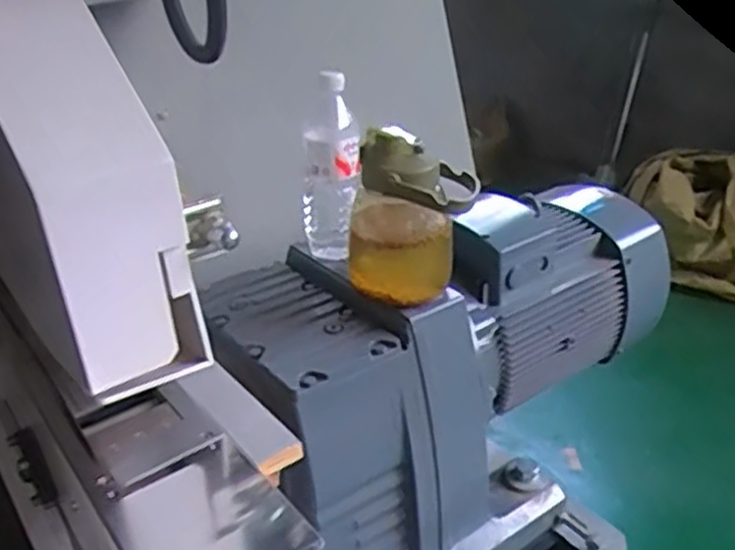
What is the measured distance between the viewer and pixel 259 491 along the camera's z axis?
86.7 centimetres

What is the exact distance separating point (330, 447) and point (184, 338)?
0.669 feet

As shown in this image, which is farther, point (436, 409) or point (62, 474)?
point (62, 474)

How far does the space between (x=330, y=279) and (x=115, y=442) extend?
1.139 feet

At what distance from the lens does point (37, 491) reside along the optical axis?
1.09 metres

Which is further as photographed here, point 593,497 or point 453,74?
point 593,497

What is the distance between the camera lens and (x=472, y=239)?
0.97 metres

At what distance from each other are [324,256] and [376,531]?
0.35m

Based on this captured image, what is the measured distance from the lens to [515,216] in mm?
1147

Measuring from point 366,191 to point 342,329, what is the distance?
6.27 inches

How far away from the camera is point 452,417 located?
0.91 m

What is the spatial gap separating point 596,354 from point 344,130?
49.2cm

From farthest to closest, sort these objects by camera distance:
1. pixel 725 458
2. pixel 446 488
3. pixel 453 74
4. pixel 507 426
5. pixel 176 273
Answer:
pixel 507 426 → pixel 725 458 → pixel 453 74 → pixel 446 488 → pixel 176 273

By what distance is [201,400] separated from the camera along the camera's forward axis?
74.4 centimetres

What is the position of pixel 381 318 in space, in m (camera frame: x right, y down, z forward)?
(0.016, 0.050, 0.869)

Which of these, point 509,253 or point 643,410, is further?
point 643,410

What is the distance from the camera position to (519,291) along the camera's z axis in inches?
39.42

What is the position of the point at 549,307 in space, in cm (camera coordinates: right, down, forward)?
(24.0, 4.3, 101.0)

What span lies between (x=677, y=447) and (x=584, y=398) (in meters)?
0.26

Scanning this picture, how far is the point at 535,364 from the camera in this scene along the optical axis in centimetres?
102.4

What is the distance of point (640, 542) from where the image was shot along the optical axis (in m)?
1.68

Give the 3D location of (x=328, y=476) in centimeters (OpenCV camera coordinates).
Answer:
(-4.2, 21.8, 82.6)

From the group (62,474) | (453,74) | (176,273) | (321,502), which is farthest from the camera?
(453,74)
